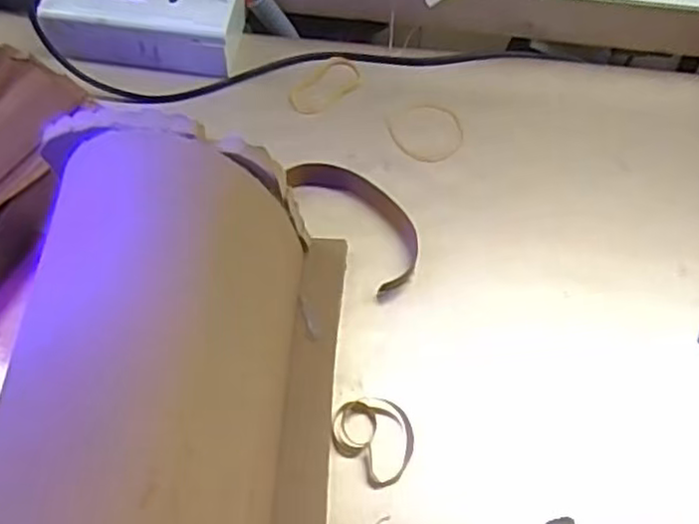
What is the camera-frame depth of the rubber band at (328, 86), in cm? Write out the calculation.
Opposite edges: (291, 106), (356, 65)
Actual span parallel to the image plane ~ 5.0 cm
Span in pixels = sqrt((356 - 291)**2 + (106 - 65)**2) = 77 px
Focal length ~ 700 px
Depth = focal length * actual span / span in pixels = 700 * 5.0 / 77 = 45.5 cm
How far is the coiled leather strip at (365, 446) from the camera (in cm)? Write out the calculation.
Opposite edges: (373, 398), (373, 489)
Actual span parallel to the image plane ~ 4.5 cm
Span in pixels = 489 - 398 = 91 px
Depth = focal length * actual span / span in pixels = 700 * 4.5 / 91 = 34.6 cm
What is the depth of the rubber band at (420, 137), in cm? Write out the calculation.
Opposite edges: (389, 133), (463, 133)
Actual span parallel to the image plane ~ 4.6 cm
Span in pixels = 463 - 389 = 74 px
Depth = focal length * actual span / span in pixels = 700 * 4.6 / 74 = 43.5 cm
